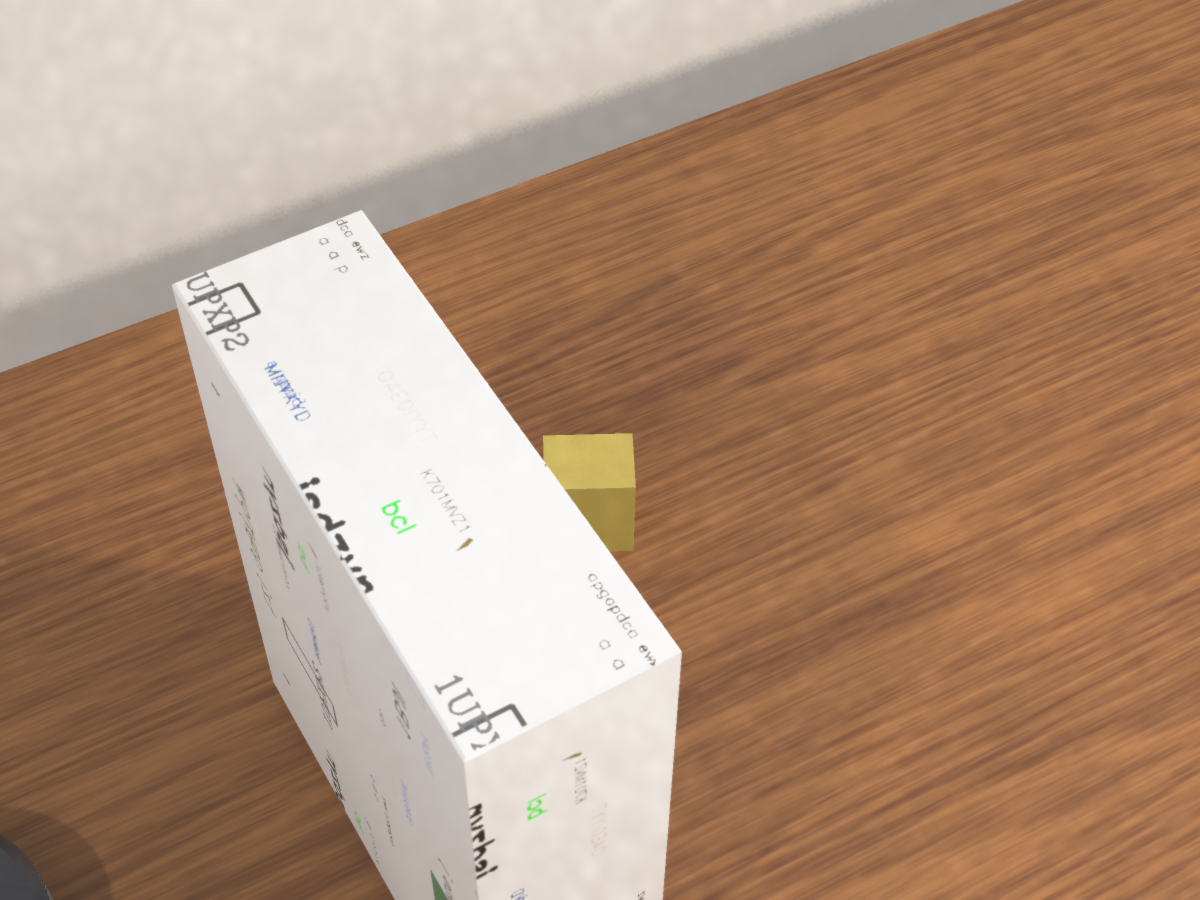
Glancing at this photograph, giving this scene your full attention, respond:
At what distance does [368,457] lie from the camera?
44.4cm

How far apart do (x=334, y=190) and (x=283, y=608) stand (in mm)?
481

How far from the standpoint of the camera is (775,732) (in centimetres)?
62.8

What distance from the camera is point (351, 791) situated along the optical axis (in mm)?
574

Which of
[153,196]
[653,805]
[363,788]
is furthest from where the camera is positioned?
[153,196]

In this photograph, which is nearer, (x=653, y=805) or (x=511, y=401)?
(x=653, y=805)

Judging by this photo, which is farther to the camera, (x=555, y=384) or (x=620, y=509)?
(x=555, y=384)

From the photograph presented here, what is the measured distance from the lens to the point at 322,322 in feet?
1.548

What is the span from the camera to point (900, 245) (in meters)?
0.773

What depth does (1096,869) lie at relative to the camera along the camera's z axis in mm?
597

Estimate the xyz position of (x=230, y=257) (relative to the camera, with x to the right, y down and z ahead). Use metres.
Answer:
(-0.198, -0.103, 0.980)

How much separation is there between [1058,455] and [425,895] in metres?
0.315

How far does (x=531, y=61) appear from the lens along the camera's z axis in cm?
98.6

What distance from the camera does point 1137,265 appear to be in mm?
767

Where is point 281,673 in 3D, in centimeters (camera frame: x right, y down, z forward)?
(-10.6, 7.4, 60.9)

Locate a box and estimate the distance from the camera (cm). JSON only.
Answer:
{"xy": [430, 586], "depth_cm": 42.1}

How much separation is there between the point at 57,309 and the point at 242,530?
1.450 ft

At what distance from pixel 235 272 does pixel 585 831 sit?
0.563ft
